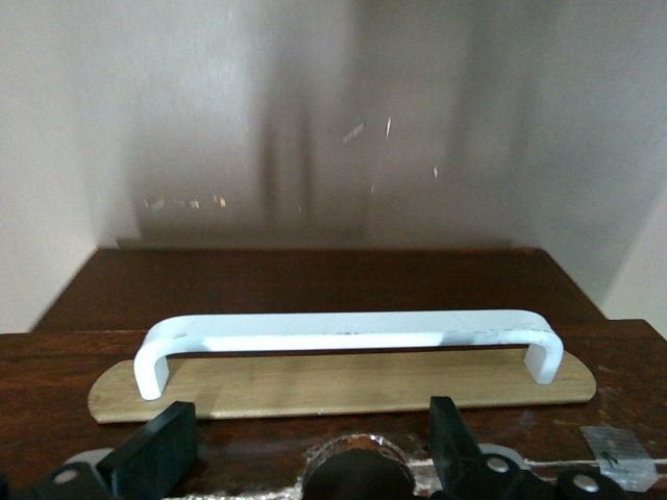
Input: Find the offset of the white loop handle at 344,331 from the fingertip point, expressed in the gripper frame. Report lengths in centimeters. Round it. Use signs: + is right and down and forward.
Output: (+1, -3, +0)
